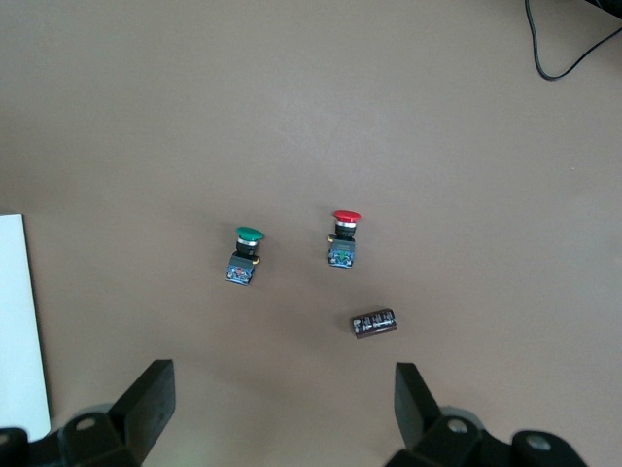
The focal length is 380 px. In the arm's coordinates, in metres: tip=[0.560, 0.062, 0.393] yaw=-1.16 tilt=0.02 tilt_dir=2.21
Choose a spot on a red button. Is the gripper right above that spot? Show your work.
Red button: at (346, 216)
Going straight down, the gripper lands at: (310, 242)
Offset right in the image ≈ 0.052 m
Offset up in the image ≈ 0.041 m
Image right, in the arm's axes = (cos(yaw), sin(yaw)) = (cos(-1.16), sin(-1.16)) = (0.399, -0.917)
Image up, in the arm's axes = (-sin(yaw), cos(yaw)) = (0.917, 0.399)
Move = offset right × image right + offset up × image up = 0.052 × (0.399, -0.917) + 0.041 × (0.917, 0.399) = (0.058, -0.031) m
Goal = tip + move = (0.560, 0.062) + (0.058, -0.031) = (0.618, 0.031) m
Distance to move = √(0.058² + (-0.031)²) = 0.066 m
Lined up (within 0.02 m)? 0.066 ≥ 0.02, so no
